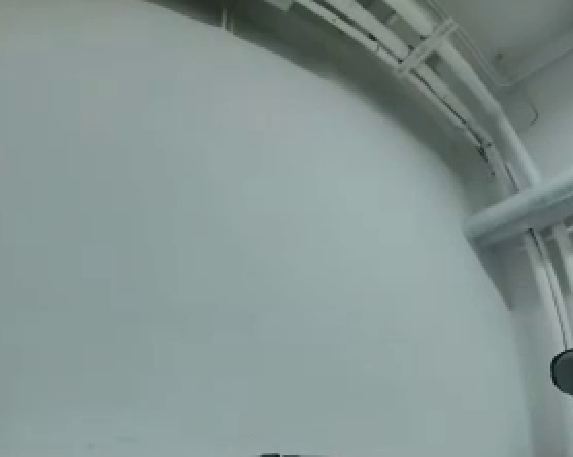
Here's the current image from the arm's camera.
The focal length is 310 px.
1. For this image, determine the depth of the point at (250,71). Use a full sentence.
In camera coordinates, the point at (250,71) has a depth of 1260 millimetres.
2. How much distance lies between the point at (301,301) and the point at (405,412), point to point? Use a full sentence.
Going straight from the point at (301,301) to the point at (405,412) covers 515 millimetres.
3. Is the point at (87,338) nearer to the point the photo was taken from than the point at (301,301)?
yes
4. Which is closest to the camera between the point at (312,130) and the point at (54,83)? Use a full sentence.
Between the point at (312,130) and the point at (54,83), the one that comes first in depth is the point at (54,83).
